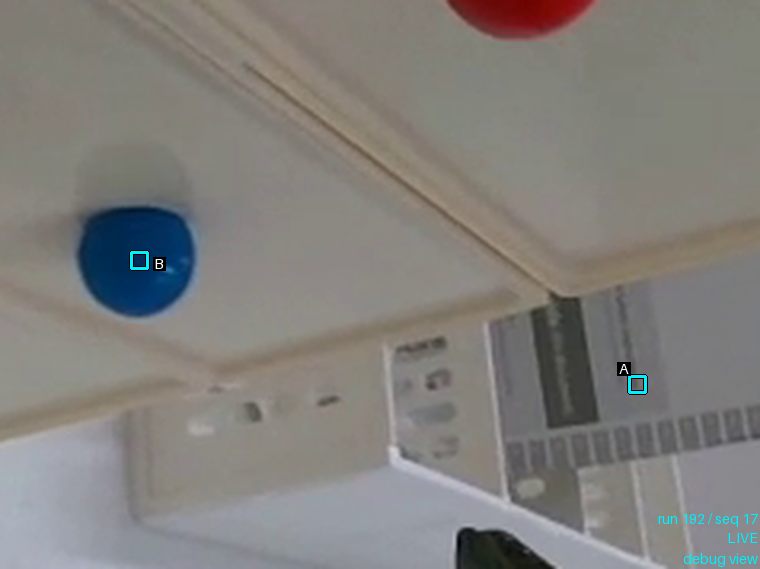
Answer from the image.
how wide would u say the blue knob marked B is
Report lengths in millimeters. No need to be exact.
about 19 mm
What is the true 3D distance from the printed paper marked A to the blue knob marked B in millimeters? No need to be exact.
about 299 mm
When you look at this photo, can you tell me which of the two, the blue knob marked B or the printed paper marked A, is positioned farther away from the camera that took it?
the printed paper
